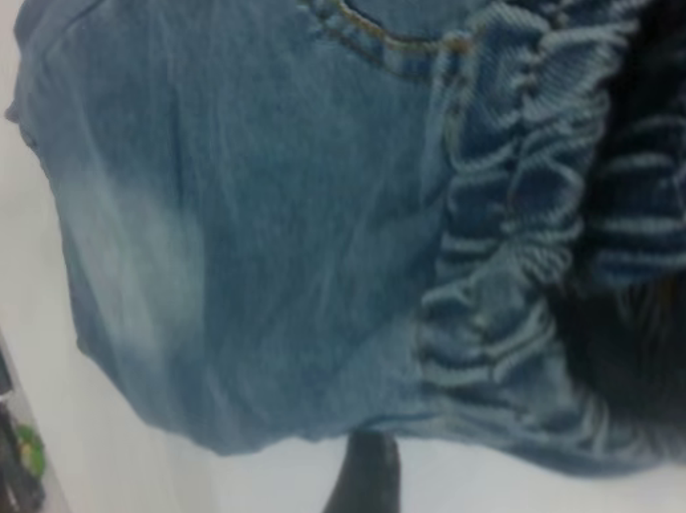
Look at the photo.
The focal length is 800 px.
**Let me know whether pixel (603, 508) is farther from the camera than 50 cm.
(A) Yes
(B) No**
B

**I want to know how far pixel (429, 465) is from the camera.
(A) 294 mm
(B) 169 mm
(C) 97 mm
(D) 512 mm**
A

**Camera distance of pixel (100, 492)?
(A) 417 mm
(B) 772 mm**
B

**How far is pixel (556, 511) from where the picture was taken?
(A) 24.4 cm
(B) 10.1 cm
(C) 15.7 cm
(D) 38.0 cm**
A

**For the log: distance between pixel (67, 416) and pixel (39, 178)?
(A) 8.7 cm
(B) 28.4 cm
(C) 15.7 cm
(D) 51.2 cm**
B

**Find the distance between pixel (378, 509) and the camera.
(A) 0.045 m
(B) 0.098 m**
B

